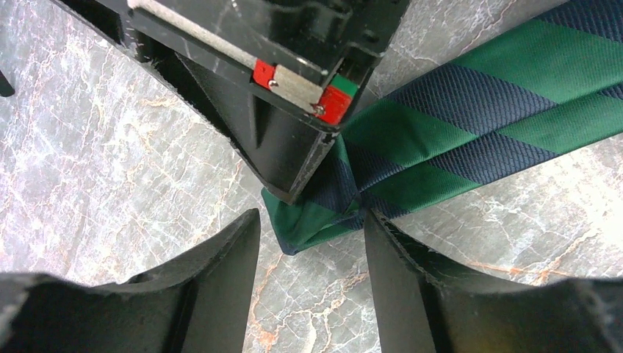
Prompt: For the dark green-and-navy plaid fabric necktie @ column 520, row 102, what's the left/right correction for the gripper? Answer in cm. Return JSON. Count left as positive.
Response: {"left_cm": -7}

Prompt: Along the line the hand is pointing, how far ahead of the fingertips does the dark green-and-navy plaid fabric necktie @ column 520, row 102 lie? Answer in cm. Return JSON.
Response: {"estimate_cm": 1}

